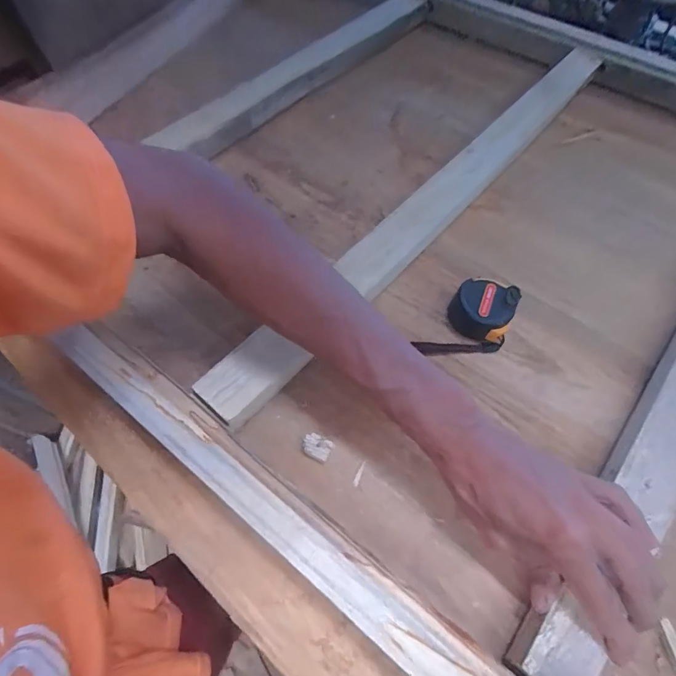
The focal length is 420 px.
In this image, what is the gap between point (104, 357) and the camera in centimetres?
34.6

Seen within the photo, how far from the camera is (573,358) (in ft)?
1.338

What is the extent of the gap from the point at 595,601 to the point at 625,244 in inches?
15.75

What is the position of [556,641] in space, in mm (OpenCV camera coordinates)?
(138, 193, 264)

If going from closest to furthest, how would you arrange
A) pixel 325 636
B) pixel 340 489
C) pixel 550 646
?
pixel 550 646, pixel 325 636, pixel 340 489

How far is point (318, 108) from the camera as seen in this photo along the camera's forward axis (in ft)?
1.976

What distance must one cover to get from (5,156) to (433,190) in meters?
0.378

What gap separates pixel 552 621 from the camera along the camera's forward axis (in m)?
0.270

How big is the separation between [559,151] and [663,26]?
575 mm

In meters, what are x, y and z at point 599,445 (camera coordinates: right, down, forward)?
(0.224, 0.092, 0.357)

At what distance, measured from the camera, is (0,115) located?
19.1 cm

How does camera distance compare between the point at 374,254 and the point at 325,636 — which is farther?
the point at 374,254

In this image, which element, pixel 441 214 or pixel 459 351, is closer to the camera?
pixel 459 351

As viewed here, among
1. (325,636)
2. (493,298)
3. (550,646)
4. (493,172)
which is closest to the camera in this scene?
(550,646)

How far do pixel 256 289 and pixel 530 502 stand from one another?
0.725 feet

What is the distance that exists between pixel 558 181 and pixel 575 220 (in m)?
0.062

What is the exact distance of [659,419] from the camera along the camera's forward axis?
0.336 meters

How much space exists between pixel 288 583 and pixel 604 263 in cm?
46.1

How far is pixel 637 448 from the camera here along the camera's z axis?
32.7cm

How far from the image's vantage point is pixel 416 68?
0.651 meters

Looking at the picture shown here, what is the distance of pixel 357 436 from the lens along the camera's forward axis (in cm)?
36.9

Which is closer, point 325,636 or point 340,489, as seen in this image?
point 325,636

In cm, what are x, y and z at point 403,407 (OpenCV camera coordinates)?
(4.5, 4.8, 28.6)
